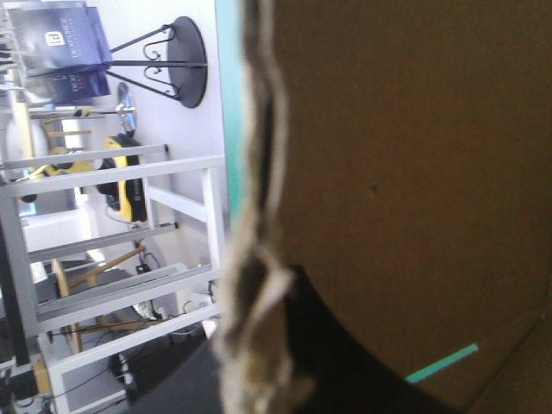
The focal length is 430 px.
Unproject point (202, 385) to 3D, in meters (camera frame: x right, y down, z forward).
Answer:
(-0.011, 0.031, 0.065)

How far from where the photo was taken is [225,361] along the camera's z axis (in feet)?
0.241

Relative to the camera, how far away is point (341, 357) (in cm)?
7.3

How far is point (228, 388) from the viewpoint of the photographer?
6.5cm

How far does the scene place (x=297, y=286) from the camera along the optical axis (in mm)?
102

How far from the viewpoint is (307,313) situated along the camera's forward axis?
89mm

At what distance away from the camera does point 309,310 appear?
0.296ft

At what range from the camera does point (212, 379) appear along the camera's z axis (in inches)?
2.65

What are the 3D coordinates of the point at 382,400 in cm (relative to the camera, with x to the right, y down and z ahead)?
(1.5, 3.0, 5.9)

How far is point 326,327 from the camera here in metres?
0.084

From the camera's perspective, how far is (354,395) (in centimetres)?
6.1
